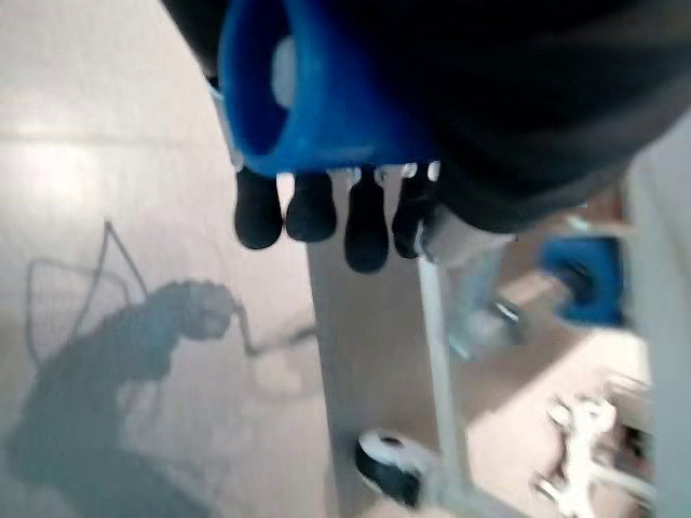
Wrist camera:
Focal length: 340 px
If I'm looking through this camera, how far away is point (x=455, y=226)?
~3.4 in
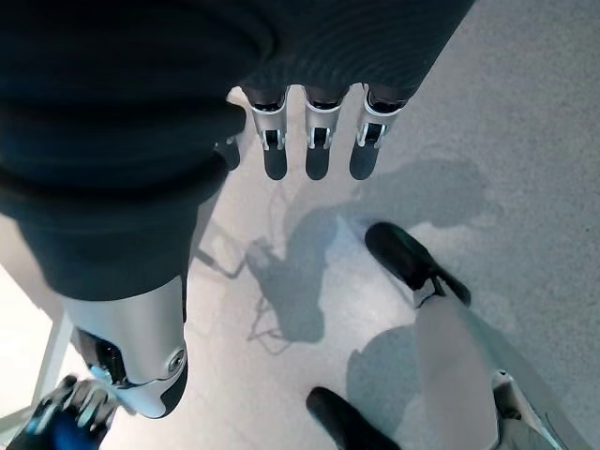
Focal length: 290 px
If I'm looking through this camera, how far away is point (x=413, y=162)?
~21.7 in
